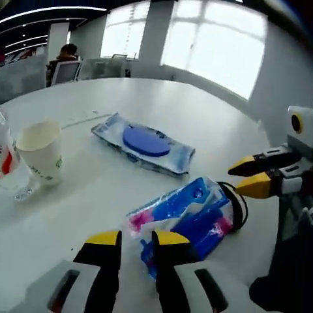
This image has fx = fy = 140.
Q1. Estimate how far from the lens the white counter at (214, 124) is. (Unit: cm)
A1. around 50 centimetres

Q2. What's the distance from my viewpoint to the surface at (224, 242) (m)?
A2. around 0.17 metres

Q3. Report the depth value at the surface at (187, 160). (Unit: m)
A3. around 0.27 metres

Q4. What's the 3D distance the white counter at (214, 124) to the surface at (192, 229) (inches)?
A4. around 18 inches

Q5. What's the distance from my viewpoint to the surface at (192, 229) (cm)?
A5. around 13 centimetres

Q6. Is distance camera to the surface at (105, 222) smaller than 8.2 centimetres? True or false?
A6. false

